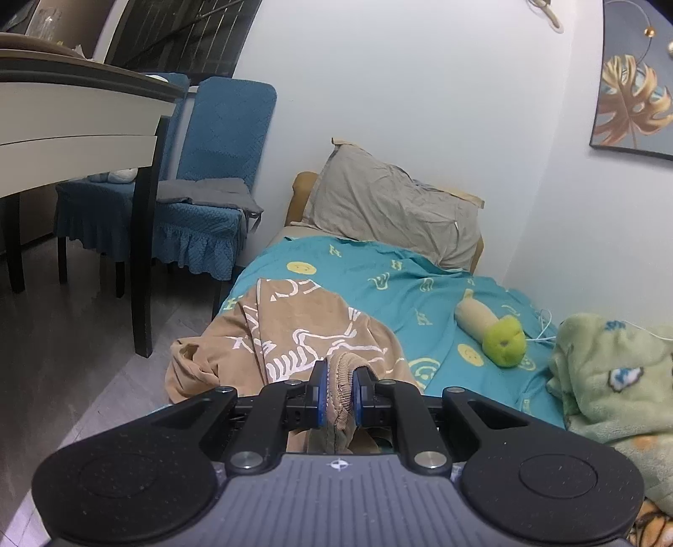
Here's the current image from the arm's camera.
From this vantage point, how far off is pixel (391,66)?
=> About 42.3 in from the camera.
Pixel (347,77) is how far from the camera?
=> The depth is 43.3 in.
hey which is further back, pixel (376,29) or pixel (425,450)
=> Pixel (376,29), by depth.
